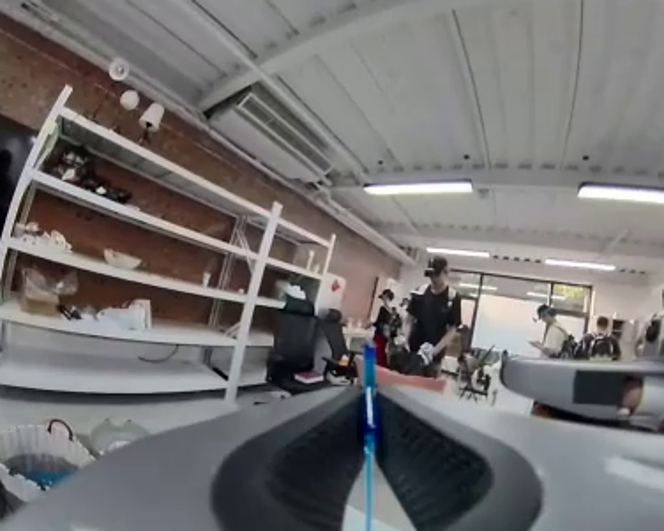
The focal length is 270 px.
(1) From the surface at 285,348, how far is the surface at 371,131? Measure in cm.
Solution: 225.2 centimeters
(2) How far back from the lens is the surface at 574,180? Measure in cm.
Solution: 182.6 centimeters
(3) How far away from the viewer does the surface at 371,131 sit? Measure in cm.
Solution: 243.2 centimeters
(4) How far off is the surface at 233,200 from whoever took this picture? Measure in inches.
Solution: 87.8 inches
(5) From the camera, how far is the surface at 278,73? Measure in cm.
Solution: 194.1 centimeters
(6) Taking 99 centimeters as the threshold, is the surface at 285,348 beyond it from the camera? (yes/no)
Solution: Yes
